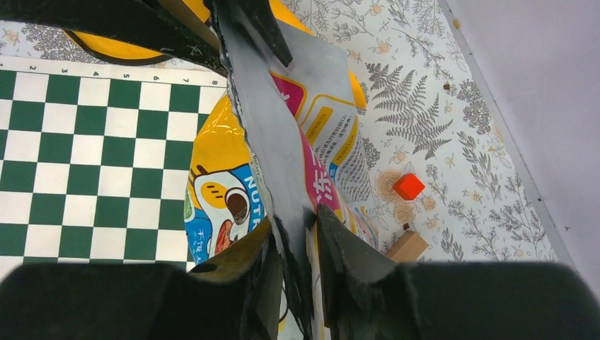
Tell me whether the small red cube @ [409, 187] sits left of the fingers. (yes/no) No
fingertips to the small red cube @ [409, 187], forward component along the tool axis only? 15.2 cm
